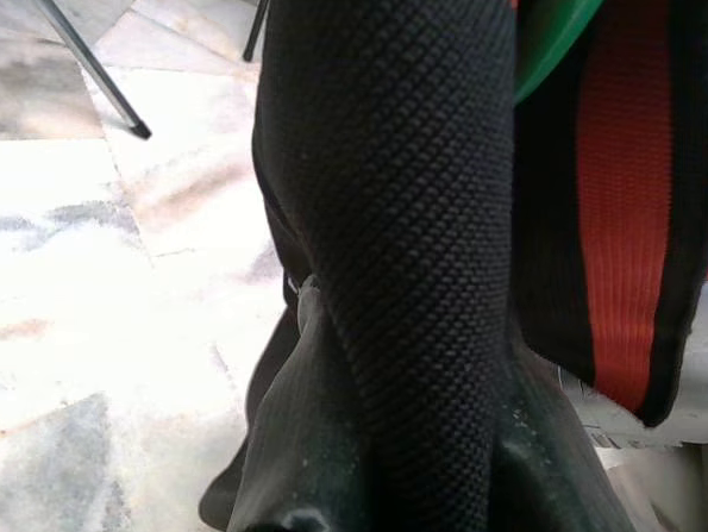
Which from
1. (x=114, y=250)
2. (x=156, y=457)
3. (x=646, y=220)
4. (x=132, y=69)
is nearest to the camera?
(x=646, y=220)

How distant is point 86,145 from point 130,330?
0.399m

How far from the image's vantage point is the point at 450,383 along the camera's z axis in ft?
0.171

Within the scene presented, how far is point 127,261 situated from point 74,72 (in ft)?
1.565

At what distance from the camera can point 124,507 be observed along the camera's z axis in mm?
641

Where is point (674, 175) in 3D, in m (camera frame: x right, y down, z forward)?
(0.043, -0.012, 0.062)

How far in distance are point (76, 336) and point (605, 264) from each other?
81.7 centimetres

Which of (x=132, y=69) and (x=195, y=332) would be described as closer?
(x=195, y=332)

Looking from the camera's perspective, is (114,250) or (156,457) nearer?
(156,457)

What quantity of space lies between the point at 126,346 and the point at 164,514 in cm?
25.5

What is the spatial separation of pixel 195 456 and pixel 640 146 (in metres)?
0.752

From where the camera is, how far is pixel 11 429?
2.130 feet

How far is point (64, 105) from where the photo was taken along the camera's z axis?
3.114 ft

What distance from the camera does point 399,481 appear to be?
0.053 meters

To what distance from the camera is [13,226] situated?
2.623ft

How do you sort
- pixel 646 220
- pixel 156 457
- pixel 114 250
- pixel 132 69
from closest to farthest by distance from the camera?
pixel 646 220
pixel 156 457
pixel 114 250
pixel 132 69

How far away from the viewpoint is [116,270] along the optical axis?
2.644 ft

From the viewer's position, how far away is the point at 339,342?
61 millimetres

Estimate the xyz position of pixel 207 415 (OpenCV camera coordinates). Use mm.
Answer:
(-225, 231, 732)

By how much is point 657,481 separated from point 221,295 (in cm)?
86.6

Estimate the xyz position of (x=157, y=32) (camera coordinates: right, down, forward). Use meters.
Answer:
(-0.465, -0.553, 1.127)

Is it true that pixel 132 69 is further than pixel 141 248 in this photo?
Yes

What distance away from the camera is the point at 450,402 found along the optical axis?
0.171 ft
